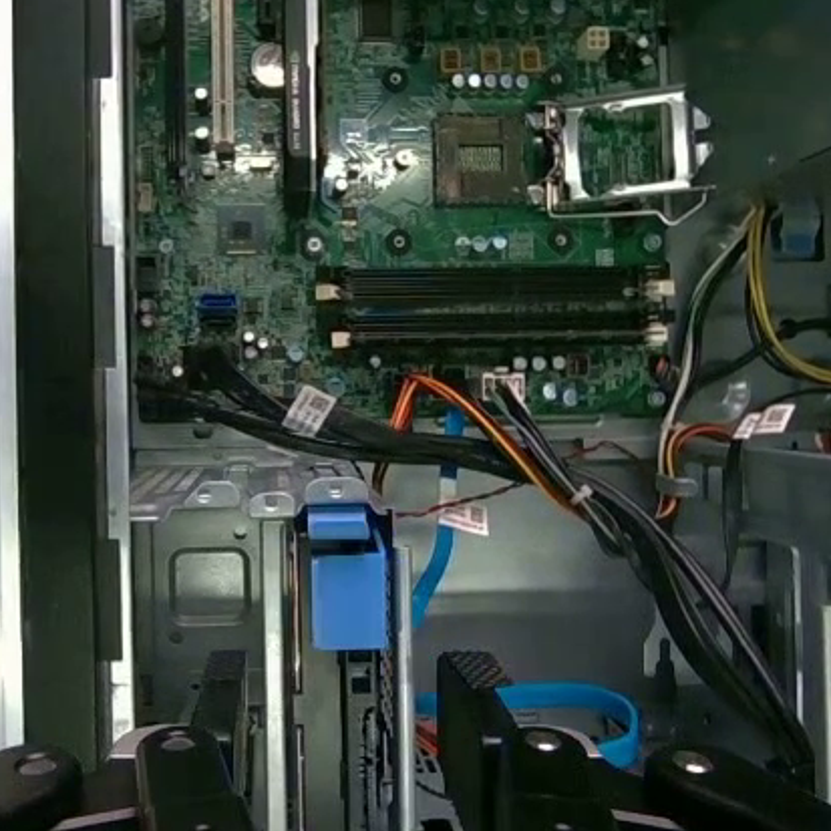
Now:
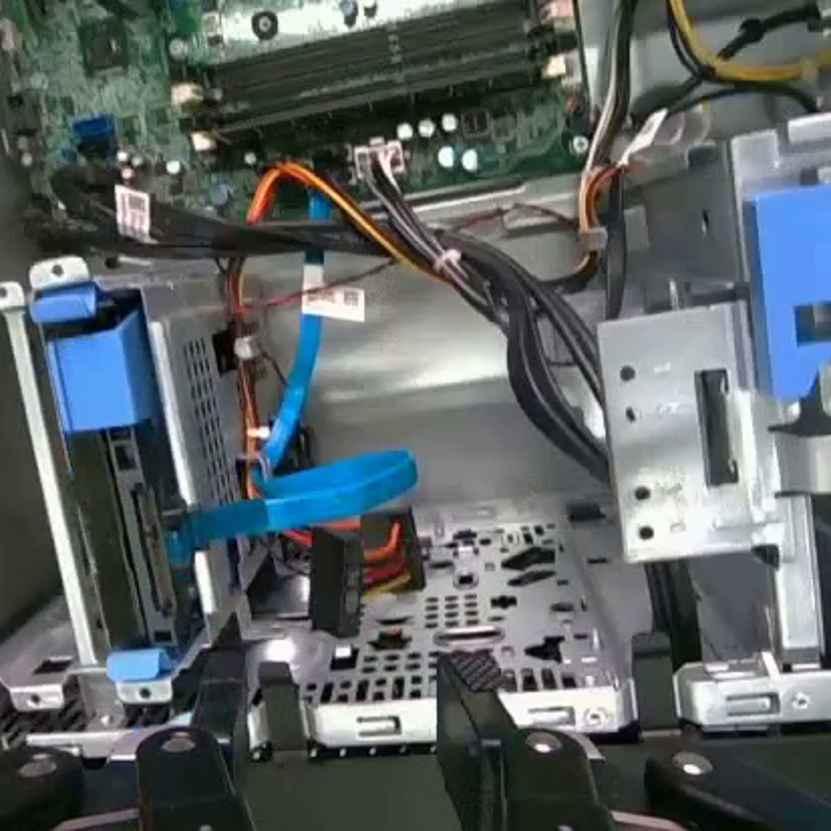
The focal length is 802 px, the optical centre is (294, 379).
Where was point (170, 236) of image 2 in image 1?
[333, 435]
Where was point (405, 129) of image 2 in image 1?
[520, 361]
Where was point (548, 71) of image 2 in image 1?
[651, 336]
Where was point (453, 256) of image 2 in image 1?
[588, 493]
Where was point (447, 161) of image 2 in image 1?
[550, 394]
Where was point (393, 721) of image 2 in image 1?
out of view
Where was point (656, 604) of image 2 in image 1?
out of view
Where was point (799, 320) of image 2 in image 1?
out of view
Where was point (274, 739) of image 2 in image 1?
out of view
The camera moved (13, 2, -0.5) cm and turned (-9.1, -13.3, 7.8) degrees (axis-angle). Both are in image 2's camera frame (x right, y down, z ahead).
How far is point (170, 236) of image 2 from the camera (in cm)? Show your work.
Same point in image 1: (333, 435)
Lens distortion: small
With the camera's turn undone = (333, 435) rotated by (9.1, 13.3, -7.8) degrees = (524, 288)
Shift in x = 524 - 170 = 354 px
Pixels from centre = 524 - 294 = 230 px
Depth = (focal length * move right - pixels from centre * move ahead) / shift = (802 * 13 - 230 * (-0.5)) / 354 = (10426 - (-115)) / 354 = 10541 / 354 = 29.8 cm
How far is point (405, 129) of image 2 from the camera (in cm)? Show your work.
Same point in image 1: (520, 361)
Lens distortion: small
With the camera's turn undone = (520, 361) rotated by (9.1, 13.3, -7.8) degrees = (732, 175)
Shift in x = 732 - 405 = 327 px
Pixels from centre = 732 - 294 = 438 px
Depth = (focal length * move right - pixels from centre * move ahead) / shift = (802 * 13 - 438 * (-0.5)) / 327 = (10426 - (-219)) / 327 = 10645 / 327 = 32.6 cm
